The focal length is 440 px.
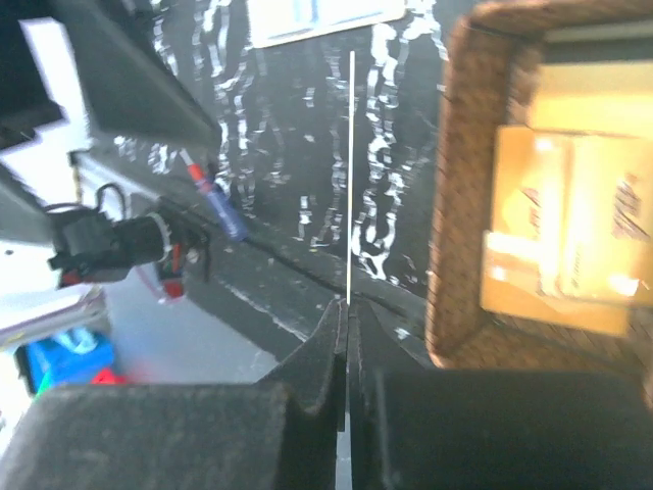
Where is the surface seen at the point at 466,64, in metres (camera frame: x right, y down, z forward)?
(0.070, -0.089, 0.214)

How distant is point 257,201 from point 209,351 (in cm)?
26.2

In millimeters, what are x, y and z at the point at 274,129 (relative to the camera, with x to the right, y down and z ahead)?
(-47, -108, 417)

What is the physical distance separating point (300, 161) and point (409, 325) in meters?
0.174

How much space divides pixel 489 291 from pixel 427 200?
79mm

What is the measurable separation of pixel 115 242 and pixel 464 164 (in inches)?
17.50

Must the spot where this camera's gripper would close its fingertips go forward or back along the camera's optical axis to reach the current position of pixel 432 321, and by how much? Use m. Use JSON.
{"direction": "forward", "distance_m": 0.099}

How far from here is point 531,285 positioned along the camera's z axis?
268mm

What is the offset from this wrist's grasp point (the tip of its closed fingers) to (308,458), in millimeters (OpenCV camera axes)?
(-4, 6, -96)

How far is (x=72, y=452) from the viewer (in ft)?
0.102

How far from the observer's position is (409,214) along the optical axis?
0.334 metres

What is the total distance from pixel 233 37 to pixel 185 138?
27.4cm

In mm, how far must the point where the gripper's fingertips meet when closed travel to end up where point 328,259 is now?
262

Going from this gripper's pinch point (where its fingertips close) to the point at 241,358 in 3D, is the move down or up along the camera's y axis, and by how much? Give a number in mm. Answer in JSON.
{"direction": "down", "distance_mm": 124}

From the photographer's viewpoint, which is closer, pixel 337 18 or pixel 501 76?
pixel 501 76

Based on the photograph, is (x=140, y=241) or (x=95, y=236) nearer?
(x=95, y=236)

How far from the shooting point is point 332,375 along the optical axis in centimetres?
8.1

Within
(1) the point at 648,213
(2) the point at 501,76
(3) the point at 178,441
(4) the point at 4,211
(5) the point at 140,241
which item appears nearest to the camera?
(3) the point at 178,441

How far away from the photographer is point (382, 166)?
342 millimetres

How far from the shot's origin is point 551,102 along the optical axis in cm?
24.4

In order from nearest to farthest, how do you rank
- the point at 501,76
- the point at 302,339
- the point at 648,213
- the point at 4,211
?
the point at 4,211 < the point at 648,213 < the point at 501,76 < the point at 302,339

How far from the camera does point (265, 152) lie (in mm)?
435

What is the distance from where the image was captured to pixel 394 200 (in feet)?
1.118

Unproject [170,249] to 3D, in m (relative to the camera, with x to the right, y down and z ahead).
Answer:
(-0.203, 0.006, 0.595)

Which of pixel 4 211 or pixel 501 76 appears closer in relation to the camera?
pixel 4 211

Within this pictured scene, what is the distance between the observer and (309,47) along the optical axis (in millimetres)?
364
